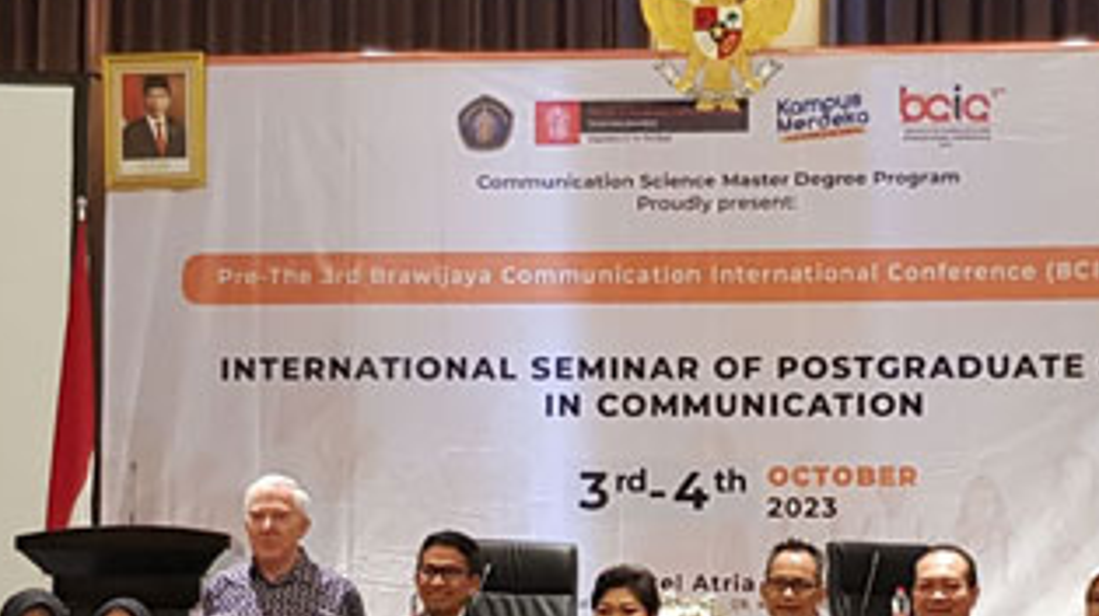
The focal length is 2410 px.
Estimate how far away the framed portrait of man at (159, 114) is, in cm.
647.7
